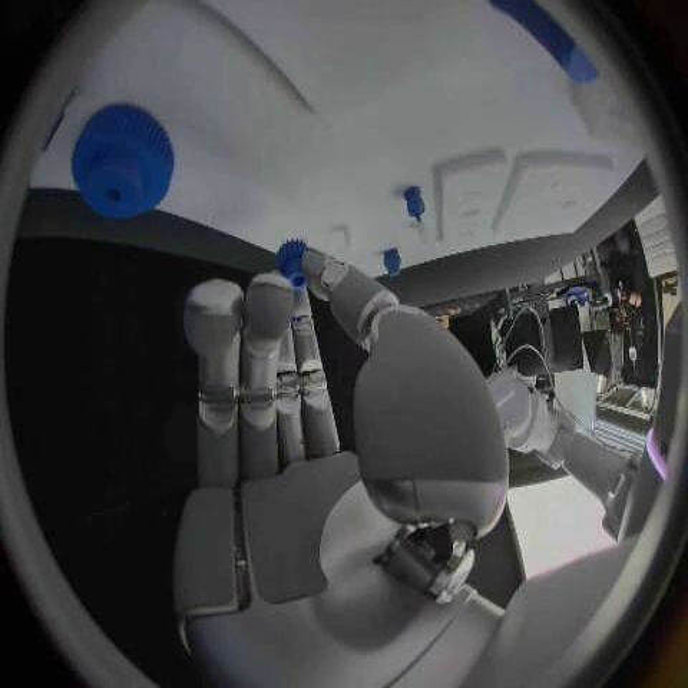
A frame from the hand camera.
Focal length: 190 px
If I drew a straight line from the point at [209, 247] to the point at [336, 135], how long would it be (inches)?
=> 5.9
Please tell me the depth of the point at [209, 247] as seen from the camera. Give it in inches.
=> 6.2
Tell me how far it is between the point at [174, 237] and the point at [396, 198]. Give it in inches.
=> 7.6
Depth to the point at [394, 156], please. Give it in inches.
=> 3.7
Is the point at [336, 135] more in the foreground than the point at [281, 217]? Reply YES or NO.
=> YES.
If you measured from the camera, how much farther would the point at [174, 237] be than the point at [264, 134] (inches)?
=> 2.1
